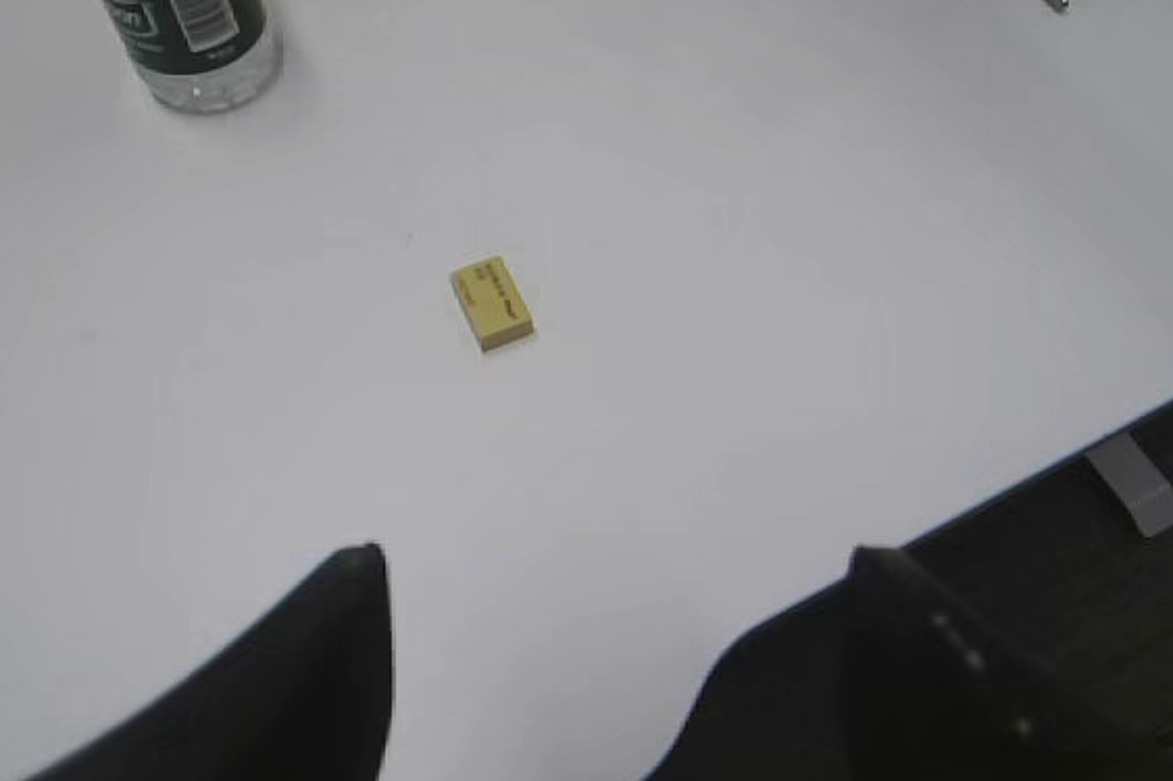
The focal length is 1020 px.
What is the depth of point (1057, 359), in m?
0.389
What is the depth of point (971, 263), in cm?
41.0
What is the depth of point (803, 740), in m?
1.055
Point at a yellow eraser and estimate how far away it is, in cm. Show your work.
Position in the image: (486, 288)
Edges: (476, 265), (509, 341)
Size in the image = sqrt((509 - 476)^2 + (341 - 265)^2) = 83 px
Physical size: about 3.3 cm
Distance from the camera = focal length * physical size / size in the image = 1020 * 3.3 / 83 = 40.6 cm
